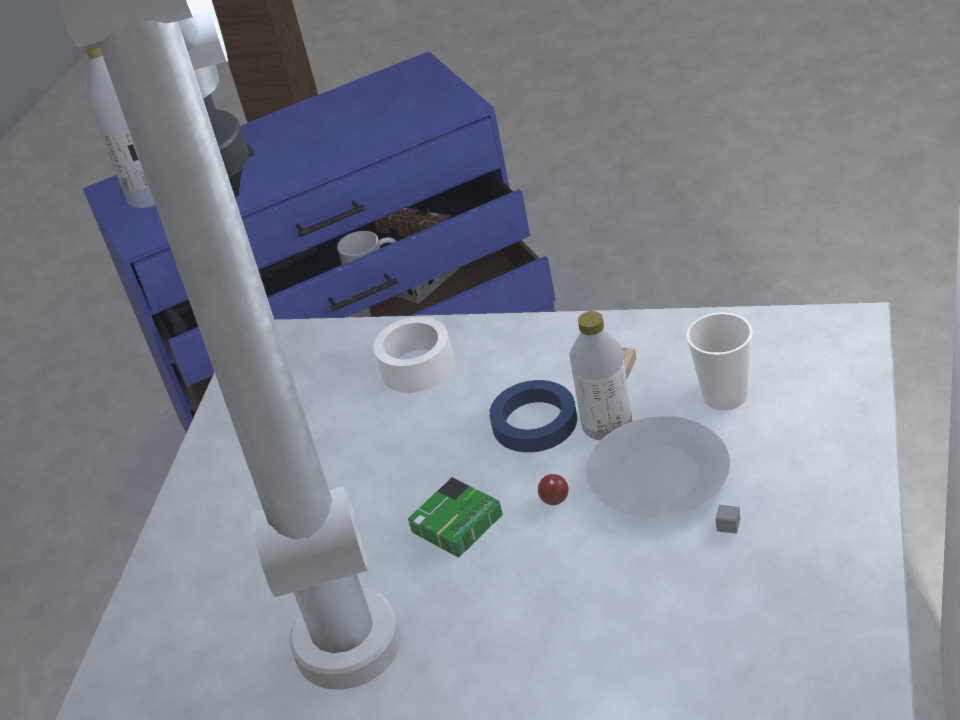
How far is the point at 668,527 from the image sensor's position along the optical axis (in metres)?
1.683

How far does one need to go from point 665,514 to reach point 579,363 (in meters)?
0.210

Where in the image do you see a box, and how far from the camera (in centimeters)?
(455, 517), 171.9 centimeters

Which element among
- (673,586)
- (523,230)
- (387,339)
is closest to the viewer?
(673,586)

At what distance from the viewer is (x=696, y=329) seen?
1.798 metres

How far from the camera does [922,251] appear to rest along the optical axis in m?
3.155

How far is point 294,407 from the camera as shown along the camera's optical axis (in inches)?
55.77

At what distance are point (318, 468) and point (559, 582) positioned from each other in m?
0.345

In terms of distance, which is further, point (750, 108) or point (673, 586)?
point (750, 108)

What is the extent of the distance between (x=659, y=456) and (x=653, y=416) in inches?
3.04

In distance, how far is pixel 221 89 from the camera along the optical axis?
4.300 m

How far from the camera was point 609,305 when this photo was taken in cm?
320.1

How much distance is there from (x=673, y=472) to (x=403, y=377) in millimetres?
399

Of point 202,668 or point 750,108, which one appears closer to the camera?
point 202,668

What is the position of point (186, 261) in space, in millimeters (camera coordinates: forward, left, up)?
(1317, 266, 89)

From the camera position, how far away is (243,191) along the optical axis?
267.1cm

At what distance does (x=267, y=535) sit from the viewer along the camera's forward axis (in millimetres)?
1476

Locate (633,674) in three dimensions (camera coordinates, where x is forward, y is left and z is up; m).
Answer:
(1.534, -0.162, -0.332)
